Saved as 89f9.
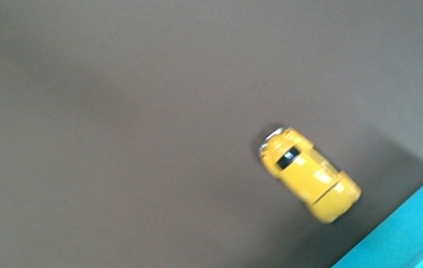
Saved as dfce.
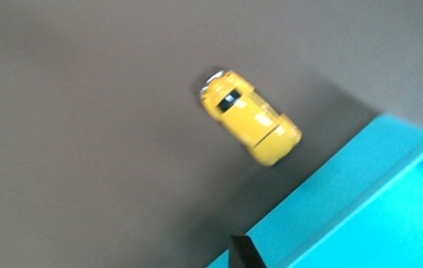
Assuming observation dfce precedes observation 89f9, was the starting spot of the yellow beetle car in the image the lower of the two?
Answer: no
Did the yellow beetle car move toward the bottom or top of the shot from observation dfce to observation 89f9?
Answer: bottom
